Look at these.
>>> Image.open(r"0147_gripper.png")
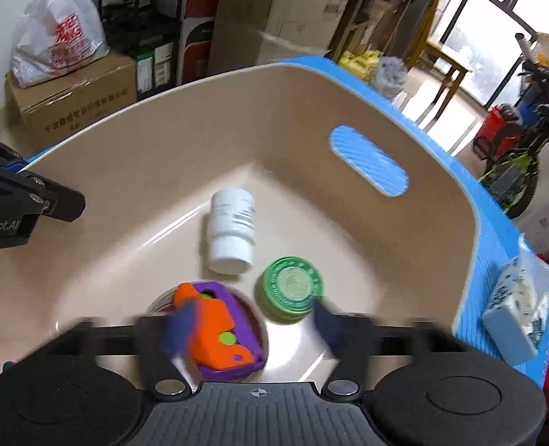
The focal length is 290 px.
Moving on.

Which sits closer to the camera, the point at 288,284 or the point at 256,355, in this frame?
the point at 256,355

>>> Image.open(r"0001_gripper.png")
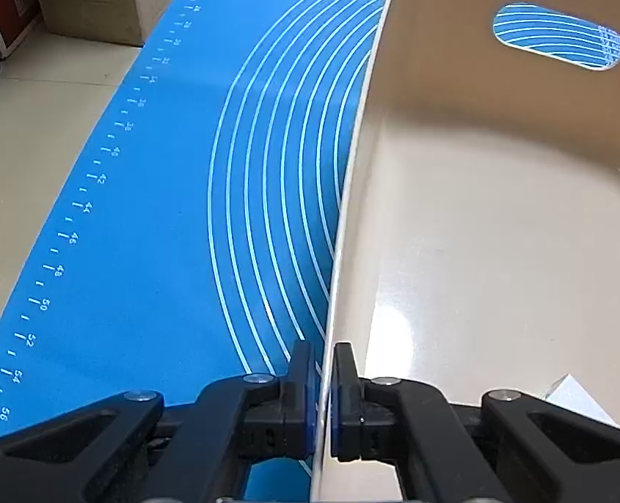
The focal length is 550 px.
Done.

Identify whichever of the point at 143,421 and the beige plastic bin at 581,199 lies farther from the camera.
the beige plastic bin at 581,199

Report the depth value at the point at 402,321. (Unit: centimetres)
~25.9 cm

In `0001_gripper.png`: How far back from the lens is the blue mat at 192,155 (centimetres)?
~29.8 cm

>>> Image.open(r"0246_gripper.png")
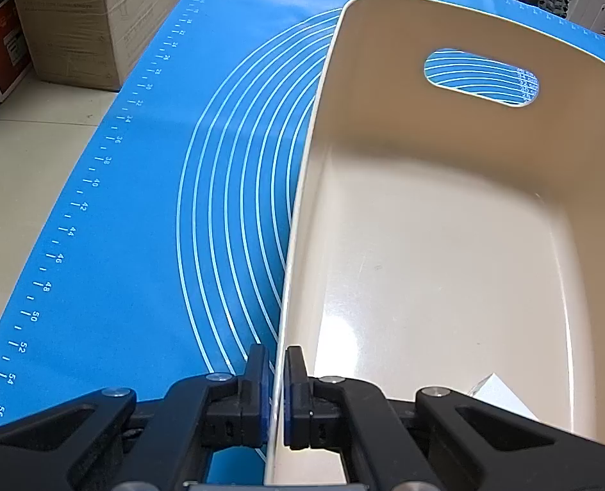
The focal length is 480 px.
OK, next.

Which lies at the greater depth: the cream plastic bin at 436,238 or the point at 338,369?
the cream plastic bin at 436,238

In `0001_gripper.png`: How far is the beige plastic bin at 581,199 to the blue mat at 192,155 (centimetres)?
~23.1 cm

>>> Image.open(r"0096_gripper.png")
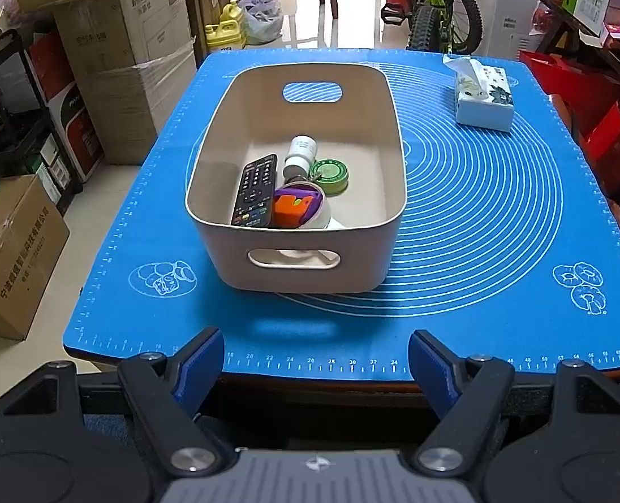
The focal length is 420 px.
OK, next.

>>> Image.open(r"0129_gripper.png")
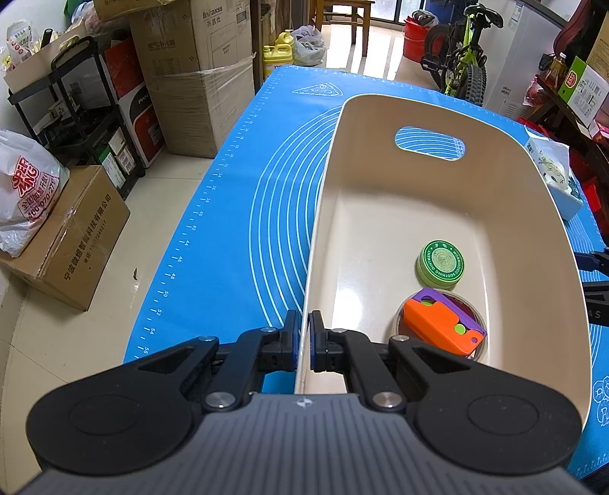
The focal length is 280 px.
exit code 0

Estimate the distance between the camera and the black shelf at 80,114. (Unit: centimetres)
~63.5 cm

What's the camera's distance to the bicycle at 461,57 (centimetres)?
~72.2 cm

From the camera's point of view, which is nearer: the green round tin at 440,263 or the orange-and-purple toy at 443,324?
the orange-and-purple toy

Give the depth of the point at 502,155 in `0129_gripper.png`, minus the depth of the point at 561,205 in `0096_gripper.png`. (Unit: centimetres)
-26.0 cm

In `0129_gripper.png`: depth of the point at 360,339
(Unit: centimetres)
~9.6 cm

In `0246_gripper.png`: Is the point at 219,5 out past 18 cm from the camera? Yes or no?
yes

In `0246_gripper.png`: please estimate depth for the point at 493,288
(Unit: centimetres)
~28.5 cm

